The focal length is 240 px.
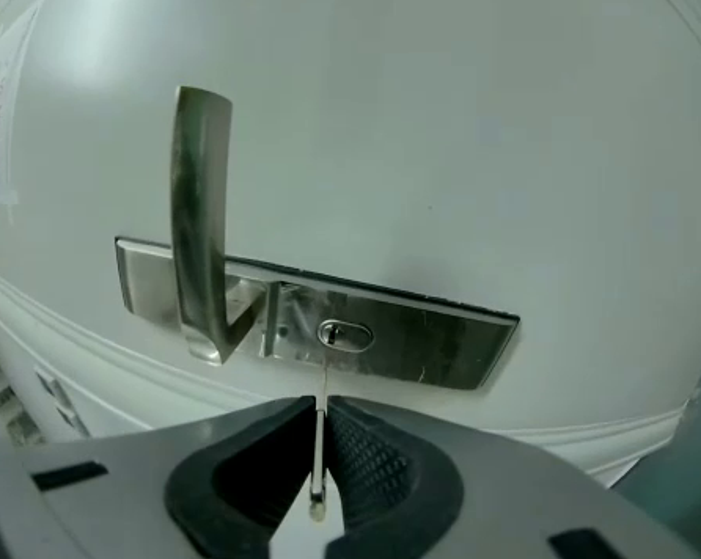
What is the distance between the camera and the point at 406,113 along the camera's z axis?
0.391 ft

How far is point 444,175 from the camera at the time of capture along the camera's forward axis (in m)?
0.131

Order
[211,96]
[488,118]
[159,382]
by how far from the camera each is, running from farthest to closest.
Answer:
[159,382] → [488,118] → [211,96]

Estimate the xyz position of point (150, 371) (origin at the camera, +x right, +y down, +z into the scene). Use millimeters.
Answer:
(-208, 96, 187)

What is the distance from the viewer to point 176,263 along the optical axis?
8.4cm

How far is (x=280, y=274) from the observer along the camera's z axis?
0.146 m

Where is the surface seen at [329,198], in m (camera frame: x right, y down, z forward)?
(-0.012, -0.048, 0.136)

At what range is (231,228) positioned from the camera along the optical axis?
0.469ft

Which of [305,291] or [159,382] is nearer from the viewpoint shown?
[305,291]

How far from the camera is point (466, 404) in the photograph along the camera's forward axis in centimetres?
19.1

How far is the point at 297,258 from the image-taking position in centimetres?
14.9

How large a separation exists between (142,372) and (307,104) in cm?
29.0

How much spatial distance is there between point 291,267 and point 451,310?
0.110 meters

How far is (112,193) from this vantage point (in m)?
0.130

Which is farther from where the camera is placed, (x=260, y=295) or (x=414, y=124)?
(x=260, y=295)

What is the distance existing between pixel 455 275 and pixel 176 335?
0.228 m

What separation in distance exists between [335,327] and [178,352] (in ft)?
0.511

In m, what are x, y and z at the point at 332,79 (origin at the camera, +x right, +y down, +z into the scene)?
(-0.008, -0.114, 0.112)

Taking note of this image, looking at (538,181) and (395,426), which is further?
(538,181)

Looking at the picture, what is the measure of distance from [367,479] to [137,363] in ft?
0.860

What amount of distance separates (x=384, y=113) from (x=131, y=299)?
0.236 m

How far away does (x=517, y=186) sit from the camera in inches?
5.14

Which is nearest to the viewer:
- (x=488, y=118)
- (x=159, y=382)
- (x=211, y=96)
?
(x=211, y=96)
